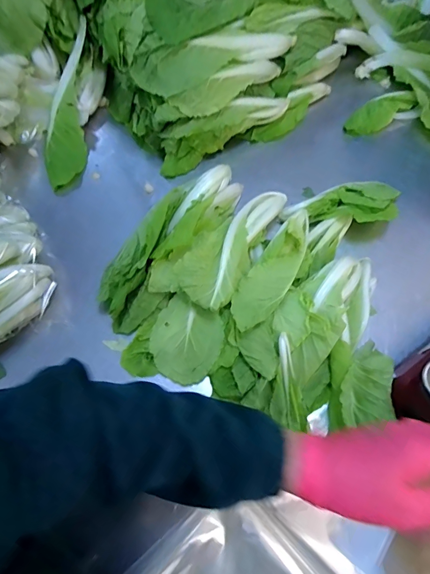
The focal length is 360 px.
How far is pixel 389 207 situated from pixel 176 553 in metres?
0.56

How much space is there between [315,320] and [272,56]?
452 millimetres

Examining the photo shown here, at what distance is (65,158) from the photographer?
2.035 ft

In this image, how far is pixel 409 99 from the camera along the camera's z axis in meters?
0.67

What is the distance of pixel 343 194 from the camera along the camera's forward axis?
0.58m

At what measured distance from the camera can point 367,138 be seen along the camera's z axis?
66.6 centimetres

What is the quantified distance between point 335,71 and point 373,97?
90 millimetres

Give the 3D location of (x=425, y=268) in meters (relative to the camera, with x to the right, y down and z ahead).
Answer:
(0.334, -0.029, 0.579)

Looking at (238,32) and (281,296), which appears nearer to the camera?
(281,296)

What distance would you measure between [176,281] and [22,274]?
0.21 meters

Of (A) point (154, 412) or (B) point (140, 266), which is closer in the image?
(A) point (154, 412)

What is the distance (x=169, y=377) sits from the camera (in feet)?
1.69

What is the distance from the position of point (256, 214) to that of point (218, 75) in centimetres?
22.8

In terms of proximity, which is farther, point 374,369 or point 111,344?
point 111,344

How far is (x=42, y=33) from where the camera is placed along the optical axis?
64.2 cm

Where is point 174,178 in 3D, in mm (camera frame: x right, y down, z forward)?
(-69, -185, 625)

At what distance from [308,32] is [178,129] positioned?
29.1 cm

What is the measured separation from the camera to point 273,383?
47.5 centimetres

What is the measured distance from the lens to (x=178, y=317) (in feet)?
1.71

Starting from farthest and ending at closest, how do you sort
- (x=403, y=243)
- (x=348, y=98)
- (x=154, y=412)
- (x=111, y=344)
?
(x=348, y=98), (x=403, y=243), (x=111, y=344), (x=154, y=412)

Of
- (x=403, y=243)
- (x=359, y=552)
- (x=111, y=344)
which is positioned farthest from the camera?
(x=403, y=243)

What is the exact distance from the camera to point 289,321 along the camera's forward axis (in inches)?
19.13

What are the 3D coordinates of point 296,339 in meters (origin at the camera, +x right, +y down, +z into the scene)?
(0.107, 0.069, 0.480)
